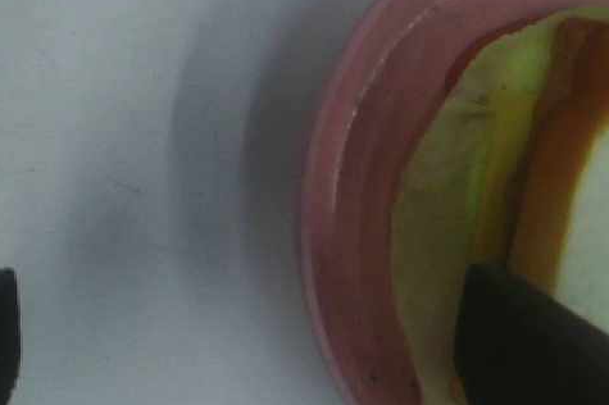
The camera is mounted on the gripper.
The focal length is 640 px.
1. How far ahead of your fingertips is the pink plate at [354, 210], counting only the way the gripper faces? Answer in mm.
81 mm
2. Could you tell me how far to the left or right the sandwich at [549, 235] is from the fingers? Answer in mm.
right: 84 mm
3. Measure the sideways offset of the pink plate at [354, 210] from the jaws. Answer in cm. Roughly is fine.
right: 4 cm
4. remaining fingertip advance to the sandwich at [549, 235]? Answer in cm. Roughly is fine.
5 cm
